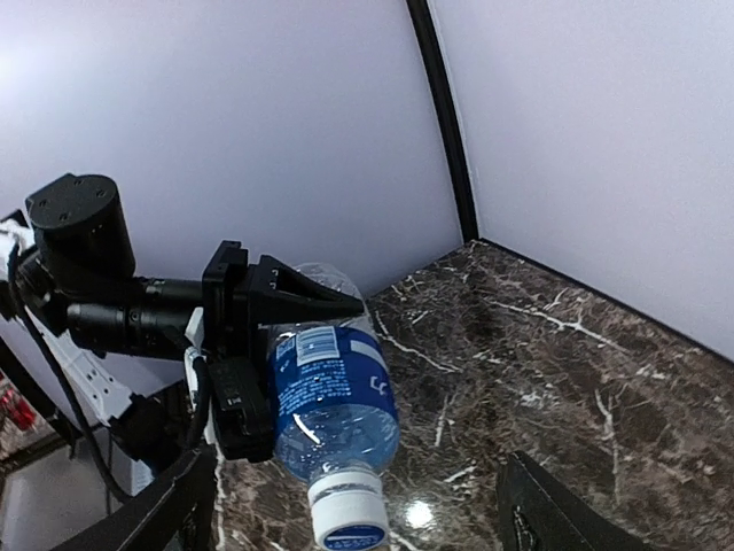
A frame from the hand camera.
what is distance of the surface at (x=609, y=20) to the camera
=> 14.5 inches
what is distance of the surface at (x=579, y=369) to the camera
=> 19.1 inches
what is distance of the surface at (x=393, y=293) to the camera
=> 30.8 inches
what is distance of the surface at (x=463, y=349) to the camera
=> 23.5 inches
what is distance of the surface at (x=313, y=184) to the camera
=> 28.0 inches
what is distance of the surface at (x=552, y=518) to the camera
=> 2.5 inches
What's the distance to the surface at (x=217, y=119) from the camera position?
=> 23.4 inches
